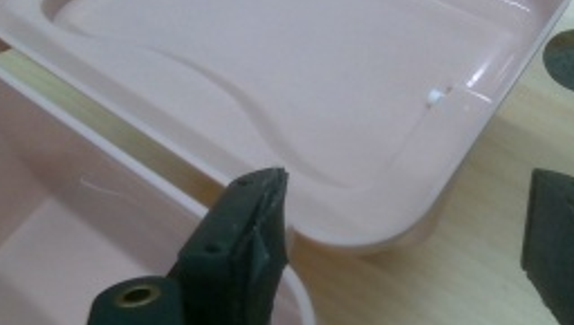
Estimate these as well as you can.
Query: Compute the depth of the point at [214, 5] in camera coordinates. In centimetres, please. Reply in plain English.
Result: 23.0 centimetres from the camera.
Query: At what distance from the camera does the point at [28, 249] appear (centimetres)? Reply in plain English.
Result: 30.3 centimetres or so.
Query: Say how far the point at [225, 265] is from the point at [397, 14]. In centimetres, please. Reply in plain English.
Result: It's about 17.1 centimetres.
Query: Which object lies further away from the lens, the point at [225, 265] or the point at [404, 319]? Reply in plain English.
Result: That's the point at [404, 319].
